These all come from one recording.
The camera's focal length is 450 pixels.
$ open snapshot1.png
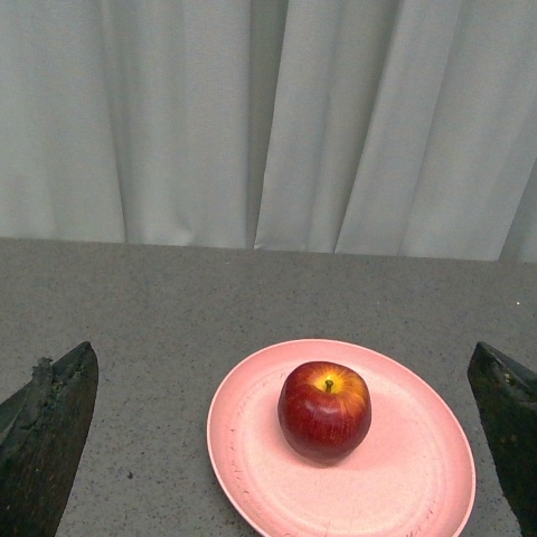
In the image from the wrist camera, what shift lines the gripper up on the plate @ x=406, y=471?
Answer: Right 5.4in, down 10.7in
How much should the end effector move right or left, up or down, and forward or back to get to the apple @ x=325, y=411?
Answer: Right 2.3in, down 7.9in, forward 6.7in
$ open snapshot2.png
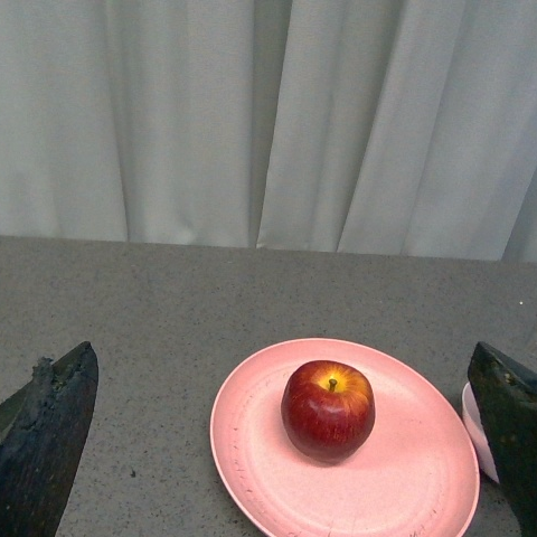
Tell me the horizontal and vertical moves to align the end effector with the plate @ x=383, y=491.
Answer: Right 4.4in, down 10.8in
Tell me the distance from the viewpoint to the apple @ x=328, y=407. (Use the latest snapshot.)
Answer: About 13.8in
